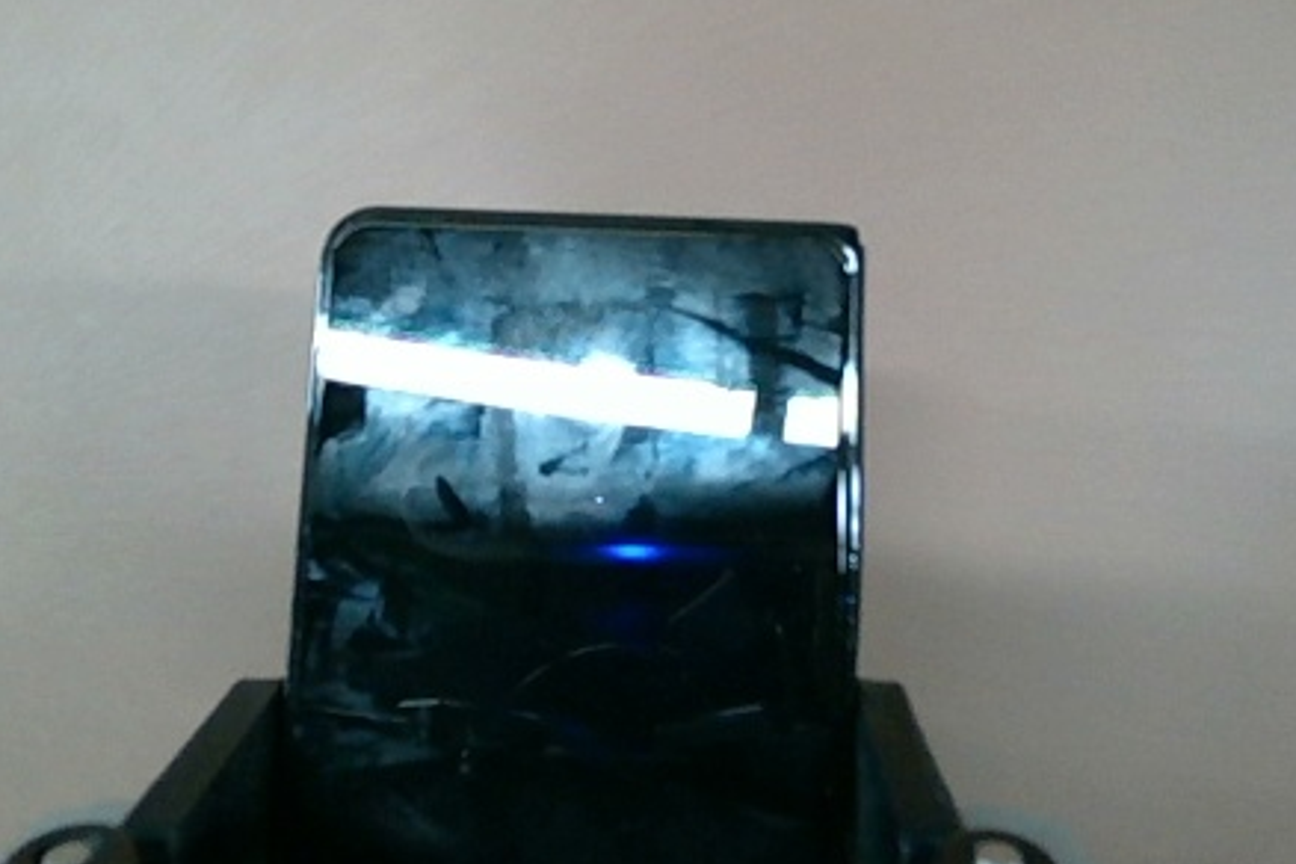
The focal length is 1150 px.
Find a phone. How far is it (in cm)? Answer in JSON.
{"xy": [581, 531], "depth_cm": 15.0}
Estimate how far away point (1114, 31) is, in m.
0.255
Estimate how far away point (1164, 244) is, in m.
0.253
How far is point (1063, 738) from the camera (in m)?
0.243
